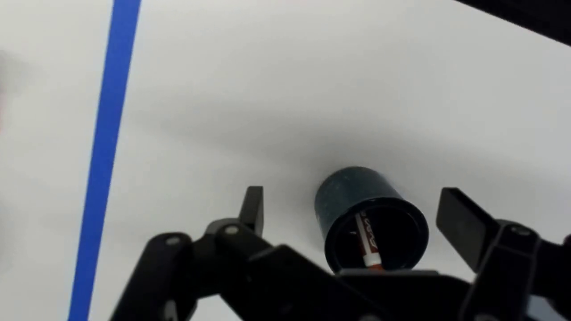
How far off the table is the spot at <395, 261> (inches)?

3.4

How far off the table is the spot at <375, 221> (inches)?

1.6

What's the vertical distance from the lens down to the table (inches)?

14.1

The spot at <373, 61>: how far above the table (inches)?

0.0

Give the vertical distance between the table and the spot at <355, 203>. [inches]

3.3

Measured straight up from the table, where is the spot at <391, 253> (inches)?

3.0

